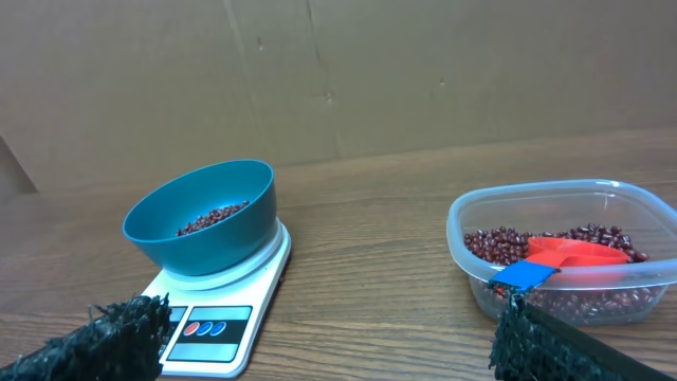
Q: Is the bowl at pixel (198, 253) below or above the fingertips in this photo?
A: above
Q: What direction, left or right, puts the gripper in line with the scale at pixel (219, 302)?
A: left
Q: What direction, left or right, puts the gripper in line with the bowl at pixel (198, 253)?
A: left
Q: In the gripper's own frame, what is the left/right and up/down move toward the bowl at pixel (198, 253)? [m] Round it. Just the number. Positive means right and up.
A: [-0.13, -0.12]
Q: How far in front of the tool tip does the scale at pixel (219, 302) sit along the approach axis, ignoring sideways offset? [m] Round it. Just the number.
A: 0.19
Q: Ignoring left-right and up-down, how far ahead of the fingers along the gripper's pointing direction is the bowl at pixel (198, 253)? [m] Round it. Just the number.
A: 0.20
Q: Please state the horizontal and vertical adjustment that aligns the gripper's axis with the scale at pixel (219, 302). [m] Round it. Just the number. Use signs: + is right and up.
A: [-0.12, -0.17]
